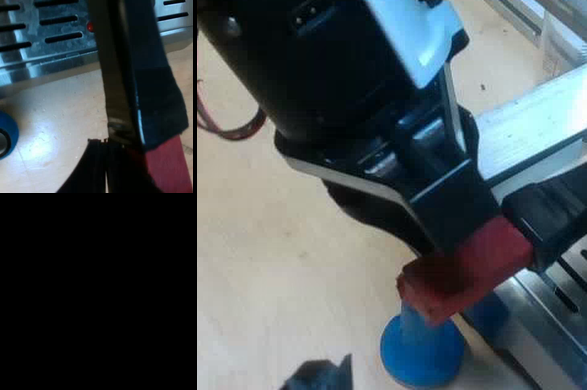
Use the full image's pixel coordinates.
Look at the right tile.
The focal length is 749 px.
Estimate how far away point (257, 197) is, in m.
0.53
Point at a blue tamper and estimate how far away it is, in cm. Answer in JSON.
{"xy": [422, 347], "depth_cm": 43.3}
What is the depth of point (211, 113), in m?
0.57
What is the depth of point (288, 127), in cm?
23.1
